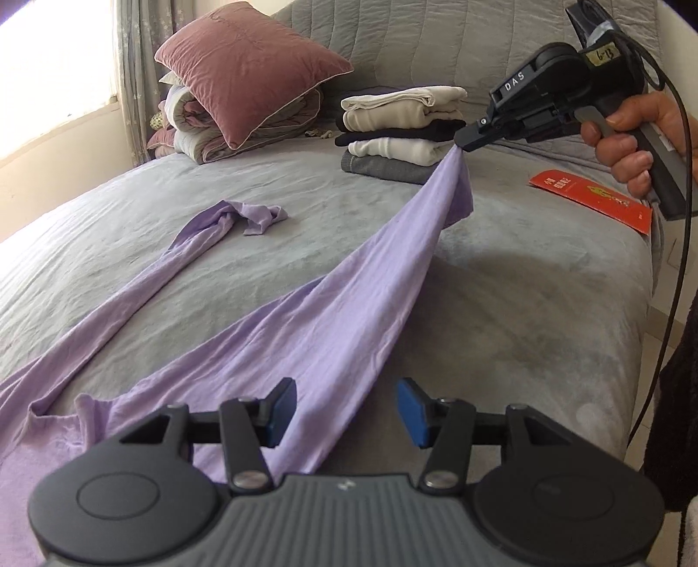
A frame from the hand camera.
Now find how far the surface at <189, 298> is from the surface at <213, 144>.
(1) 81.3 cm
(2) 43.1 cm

1

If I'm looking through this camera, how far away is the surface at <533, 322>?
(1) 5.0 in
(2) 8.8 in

2

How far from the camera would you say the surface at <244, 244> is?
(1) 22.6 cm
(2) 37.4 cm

2

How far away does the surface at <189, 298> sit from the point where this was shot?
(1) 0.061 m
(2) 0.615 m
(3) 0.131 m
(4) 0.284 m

4

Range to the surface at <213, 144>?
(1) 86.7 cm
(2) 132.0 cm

1

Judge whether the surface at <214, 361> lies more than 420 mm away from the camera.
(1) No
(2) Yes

1

